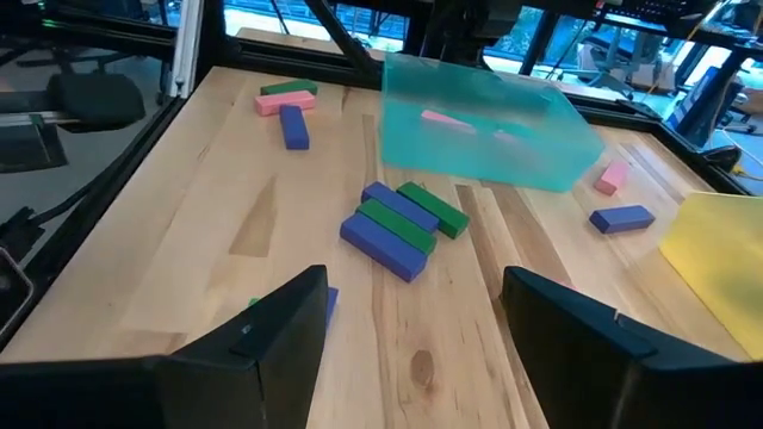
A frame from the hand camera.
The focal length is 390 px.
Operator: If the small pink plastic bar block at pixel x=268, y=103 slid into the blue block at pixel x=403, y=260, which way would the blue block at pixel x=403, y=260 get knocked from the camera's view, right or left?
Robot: right
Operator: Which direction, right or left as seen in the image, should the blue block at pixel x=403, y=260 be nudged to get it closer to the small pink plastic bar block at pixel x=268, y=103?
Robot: left
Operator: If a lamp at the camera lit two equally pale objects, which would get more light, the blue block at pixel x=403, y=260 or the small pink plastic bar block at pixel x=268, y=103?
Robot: the blue block
